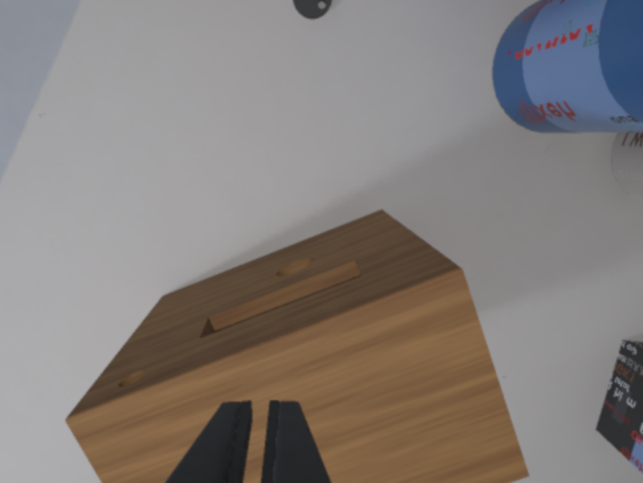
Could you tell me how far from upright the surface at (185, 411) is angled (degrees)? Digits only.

90

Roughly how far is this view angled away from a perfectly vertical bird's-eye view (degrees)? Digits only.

13

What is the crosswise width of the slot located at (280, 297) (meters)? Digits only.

0.02

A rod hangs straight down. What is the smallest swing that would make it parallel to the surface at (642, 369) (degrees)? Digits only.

0

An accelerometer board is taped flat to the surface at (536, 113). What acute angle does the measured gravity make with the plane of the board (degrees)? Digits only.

0

